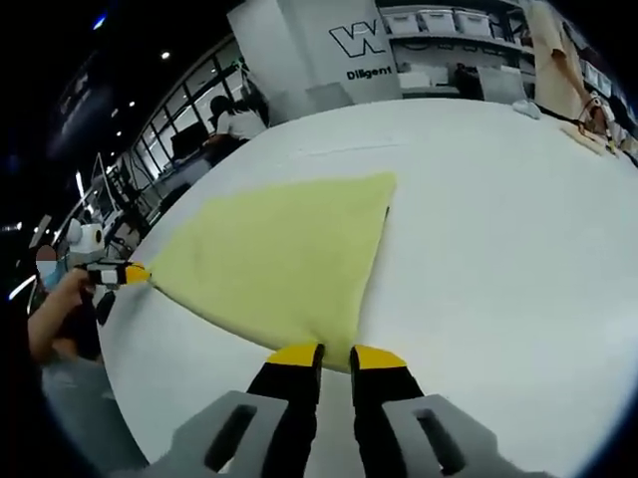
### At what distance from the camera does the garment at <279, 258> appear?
approx. 0.19m

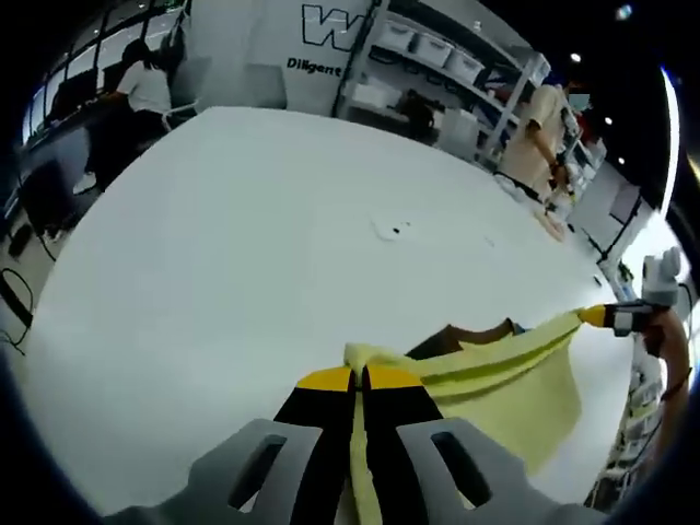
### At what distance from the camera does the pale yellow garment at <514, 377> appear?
approx. 0.19m

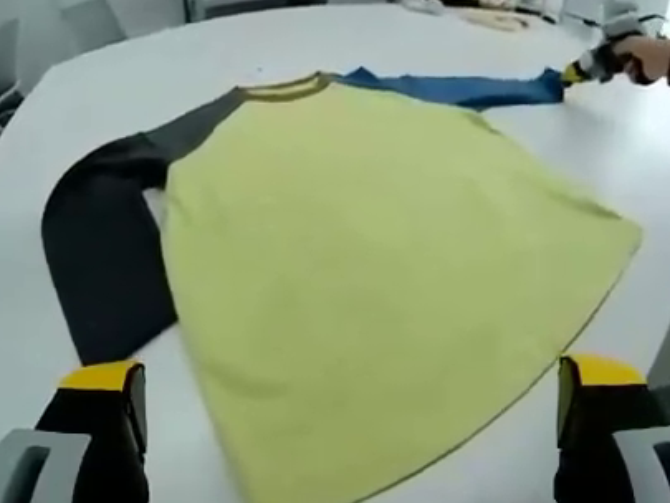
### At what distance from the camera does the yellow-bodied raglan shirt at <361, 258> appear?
approx. 0.23m

